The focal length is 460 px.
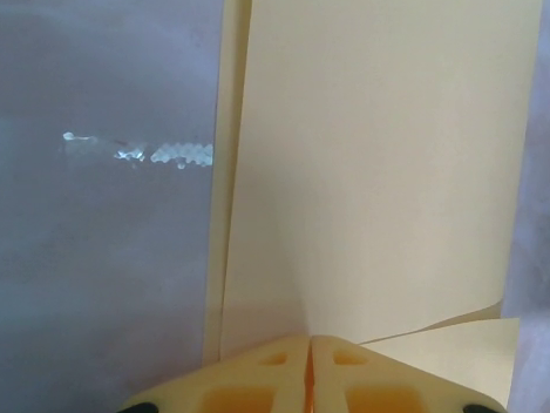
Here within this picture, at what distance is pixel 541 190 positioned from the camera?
0.461ft

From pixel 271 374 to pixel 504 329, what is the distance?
0.330 feet

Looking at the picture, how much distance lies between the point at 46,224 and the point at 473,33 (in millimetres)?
102

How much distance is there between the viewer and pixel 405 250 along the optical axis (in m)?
0.108

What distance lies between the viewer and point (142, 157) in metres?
0.071

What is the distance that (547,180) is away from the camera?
0.464 ft

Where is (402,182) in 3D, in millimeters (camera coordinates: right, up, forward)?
(29, 6, 104)

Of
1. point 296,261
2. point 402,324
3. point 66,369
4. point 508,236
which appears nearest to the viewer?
point 66,369

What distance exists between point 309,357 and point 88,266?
0.128 ft

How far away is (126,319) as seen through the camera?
7.4 cm

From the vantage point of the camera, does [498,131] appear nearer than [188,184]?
No

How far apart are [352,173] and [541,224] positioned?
0.284 ft

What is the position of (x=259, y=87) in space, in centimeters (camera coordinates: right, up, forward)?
(-0.3, 2.1, 8.0)

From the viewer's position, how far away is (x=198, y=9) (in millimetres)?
72

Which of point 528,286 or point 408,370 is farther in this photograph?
point 528,286

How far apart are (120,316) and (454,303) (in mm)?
89

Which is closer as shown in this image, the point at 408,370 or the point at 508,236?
the point at 408,370

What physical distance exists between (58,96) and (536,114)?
0.421 ft

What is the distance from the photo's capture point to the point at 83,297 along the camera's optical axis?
0.230 feet

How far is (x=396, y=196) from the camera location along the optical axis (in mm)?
104

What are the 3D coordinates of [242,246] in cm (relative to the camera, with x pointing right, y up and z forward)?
(-0.6, -0.7, 8.4)

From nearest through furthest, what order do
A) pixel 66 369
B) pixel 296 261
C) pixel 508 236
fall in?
pixel 66 369 → pixel 296 261 → pixel 508 236

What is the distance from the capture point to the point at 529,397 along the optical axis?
0.522 feet
